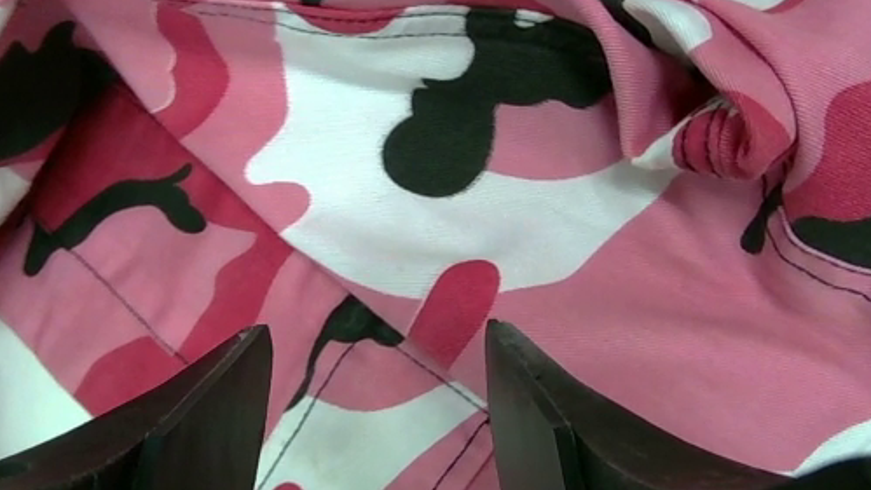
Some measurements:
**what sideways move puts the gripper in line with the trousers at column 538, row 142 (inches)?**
right: 1.7 in

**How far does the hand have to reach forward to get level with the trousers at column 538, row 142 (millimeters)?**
63 mm

